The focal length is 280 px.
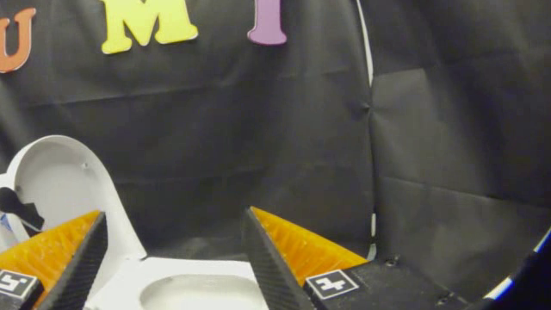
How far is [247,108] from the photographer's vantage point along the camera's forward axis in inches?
25.97

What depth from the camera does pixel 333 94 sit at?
2.266 feet

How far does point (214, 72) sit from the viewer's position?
2.047 ft

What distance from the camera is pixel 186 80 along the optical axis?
0.612 m

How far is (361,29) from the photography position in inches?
25.70

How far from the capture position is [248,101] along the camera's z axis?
656 millimetres

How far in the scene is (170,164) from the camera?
64.4 cm
